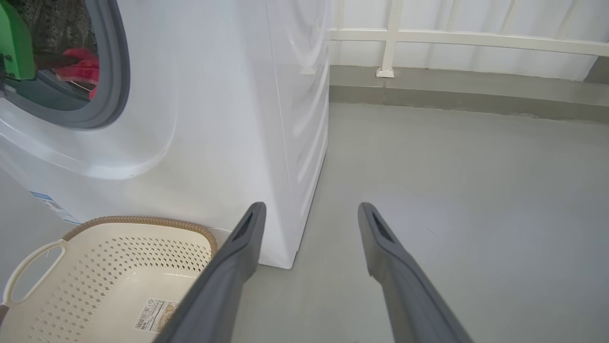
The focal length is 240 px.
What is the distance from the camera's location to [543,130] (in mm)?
703

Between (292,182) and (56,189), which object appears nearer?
(292,182)

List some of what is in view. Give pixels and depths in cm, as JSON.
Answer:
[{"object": "washing machine", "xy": [214, 119], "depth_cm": 21.7}]

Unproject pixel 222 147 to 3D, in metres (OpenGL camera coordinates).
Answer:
(-0.083, 0.023, -0.240)

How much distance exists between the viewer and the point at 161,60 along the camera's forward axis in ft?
0.677

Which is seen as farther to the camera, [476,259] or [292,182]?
[476,259]

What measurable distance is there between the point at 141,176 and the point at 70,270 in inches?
9.17

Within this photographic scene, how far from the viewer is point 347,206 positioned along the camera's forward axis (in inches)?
21.14

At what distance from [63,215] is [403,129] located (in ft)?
3.034

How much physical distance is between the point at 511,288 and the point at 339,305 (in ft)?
0.983

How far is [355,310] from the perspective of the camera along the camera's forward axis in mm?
379

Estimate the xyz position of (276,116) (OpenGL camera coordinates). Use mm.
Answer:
(-28, 56, -242)

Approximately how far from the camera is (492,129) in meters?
0.720

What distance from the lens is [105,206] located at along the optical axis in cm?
40.4

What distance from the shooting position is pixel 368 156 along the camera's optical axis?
665mm

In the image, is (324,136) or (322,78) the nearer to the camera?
(322,78)

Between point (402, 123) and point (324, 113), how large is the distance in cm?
36.6

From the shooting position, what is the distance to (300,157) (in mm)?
367
